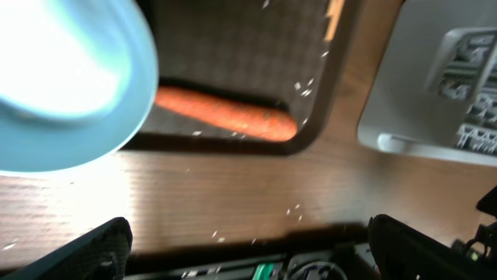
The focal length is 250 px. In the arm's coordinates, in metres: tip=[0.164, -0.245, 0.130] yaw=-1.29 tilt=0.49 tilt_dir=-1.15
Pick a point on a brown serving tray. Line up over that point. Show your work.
Brown serving tray: pixel (152, 139)
Where the gripper would land: (170, 123)
Offset right in the image ≈ -0.016 m
Offset up in the image ≈ -0.010 m
Image right, in the arm's axes = (cos(yaw), sin(yaw)) = (cos(-1.29), sin(-1.29)) = (0.277, -0.961)
Image up, in the arm's axes = (-sin(yaw), cos(yaw)) = (0.961, 0.277)
Move = offset right × image right + offset up × image up = -0.016 × (0.277, -0.961) + (-0.010) × (0.961, 0.277) = (-0.014, 0.013) m
Target = tip + move = (0.164, -0.245) + (-0.014, 0.013) = (0.150, -0.232) m
Distance to move = √((-0.014)² + 0.013²) = 0.019 m
Lined up before the move (within 0.02 m)? 0.019 < 0.02, so yes
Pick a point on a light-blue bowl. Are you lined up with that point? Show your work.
Light-blue bowl: pixel (43, 146)
Where the gripper would land: (170, 123)
Offset right in the image ≈ -0.082 m
Offset up in the image ≈ 0.005 m, ignoring height (the point only appears below the landing spot because of the viewpoint)
Image right, in the arm's axes = (cos(yaw), sin(yaw)) = (cos(-1.29), sin(-1.29)) = (0.277, -0.961)
Image up, in the arm's axes = (-sin(yaw), cos(yaw)) = (0.961, 0.277)
Move = offset right × image right + offset up × image up = -0.082 × (0.277, -0.961) + 0.005 × (0.961, 0.277) = (-0.018, 0.080) m
Target = tip + move = (0.164, -0.245) + (-0.018, 0.080) = (0.146, -0.165) m
Distance to move = √((-0.018)² + 0.080²) = 0.082 m
Lined up (within 0.02 m)? 0.082 ≥ 0.02, so no
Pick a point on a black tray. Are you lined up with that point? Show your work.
Black tray: pixel (165, 12)
Where the gripper would land: (170, 123)
Offset right in the image ≈ 0.004 m
Offset up in the image ≈ 0.083 m
Image right, in the arm's axes = (cos(yaw), sin(yaw)) = (cos(-1.29), sin(-1.29)) = (0.277, -0.961)
Image up, in the arm's axes = (-sin(yaw), cos(yaw)) = (0.961, 0.277)
Move = offset right × image right + offset up × image up = 0.004 × (0.277, -0.961) + 0.083 × (0.961, 0.277) = (0.081, 0.019) m
Target = tip + move = (0.164, -0.245) + (0.081, 0.019) = (0.245, -0.226) m
Distance to move = √(0.081² + 0.019²) = 0.083 m
Lined up (within 0.02 m)? 0.083 ≥ 0.02, so no
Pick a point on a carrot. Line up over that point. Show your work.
Carrot: pixel (265, 123)
Where the gripper would land: (170, 123)
Offset right in the image ≈ 0.073 m
Offset up in the image ≈ -0.001 m
Image right, in the arm's axes = (cos(yaw), sin(yaw)) = (cos(-1.29), sin(-1.29)) = (0.277, -0.961)
Image up, in the arm's axes = (-sin(yaw), cos(yaw)) = (0.961, 0.277)
Move = offset right × image right + offset up × image up = 0.073 × (0.277, -0.961) + (-0.001) × (0.961, 0.277) = (0.019, -0.070) m
Target = tip + move = (0.164, -0.245) + (0.019, -0.070) = (0.183, -0.315) m
Distance to move = √(0.019² + (-0.070)²) = 0.073 m
Lined up before the move (within 0.02 m)? 0.073 ≥ 0.02, so no
